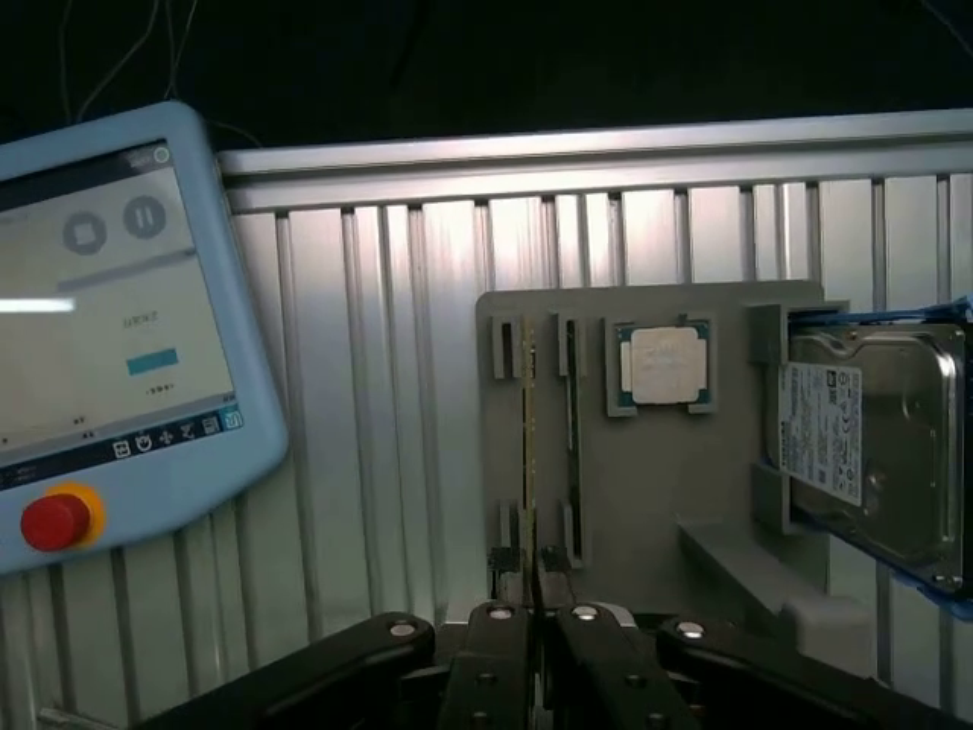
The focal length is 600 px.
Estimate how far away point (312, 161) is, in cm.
35.3
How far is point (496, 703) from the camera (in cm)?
7.8
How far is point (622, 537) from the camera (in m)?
0.36
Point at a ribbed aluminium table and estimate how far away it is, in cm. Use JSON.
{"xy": [364, 457], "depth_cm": 36.3}
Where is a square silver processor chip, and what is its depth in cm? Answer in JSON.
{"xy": [665, 365], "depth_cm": 34.3}
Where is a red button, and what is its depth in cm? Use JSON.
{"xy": [57, 522], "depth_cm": 30.6}
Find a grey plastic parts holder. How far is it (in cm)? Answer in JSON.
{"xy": [654, 487], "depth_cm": 36.0}
